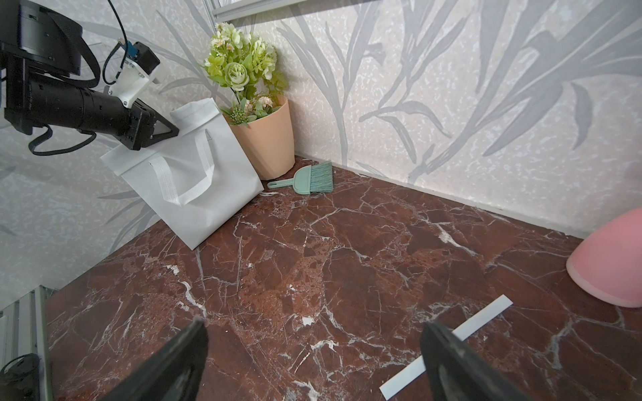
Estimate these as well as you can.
The direct distance between the surface at (372, 60) and the surface at (269, 234) works out to 0.423 m.
Weighing the surface at (336, 189) against the surface at (372, 60) for camera distance, the nearer is the surface at (372, 60).
Looking through the camera, the surface at (197, 361) is about 0.087 m away.
The surface at (369, 18) lies at roughly 0.442 m from the camera.
The distance between the camera and the surface at (259, 129) comes out to 0.572 m.
Going straight from the surface at (369, 18) to the surface at (336, 189) covers 0.347 m.
Of the surface at (269, 234) and the surface at (491, 248), the one nearer the lens is the surface at (491, 248).
